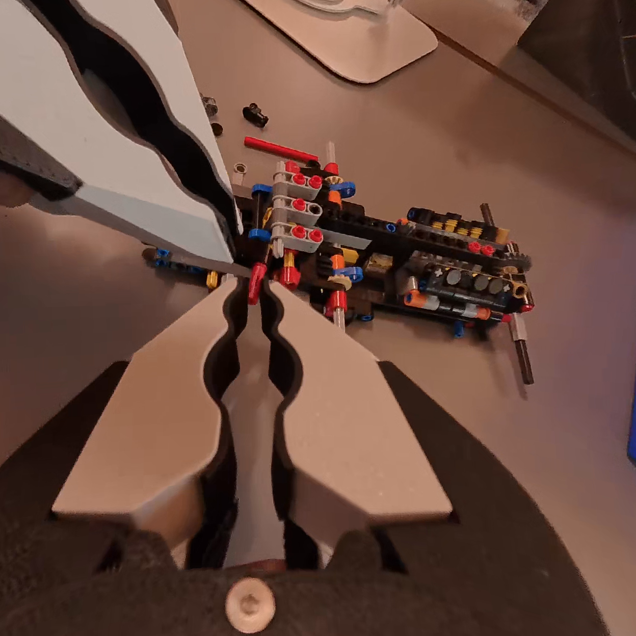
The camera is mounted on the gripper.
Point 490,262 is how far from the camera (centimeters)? about 23.0 centimeters
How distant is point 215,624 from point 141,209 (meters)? about 0.097 meters
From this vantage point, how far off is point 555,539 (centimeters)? about 6.7 centimeters
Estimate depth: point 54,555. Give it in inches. about 2.1 inches
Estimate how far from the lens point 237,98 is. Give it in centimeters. about 26.8 centimeters
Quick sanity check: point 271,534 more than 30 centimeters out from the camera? no
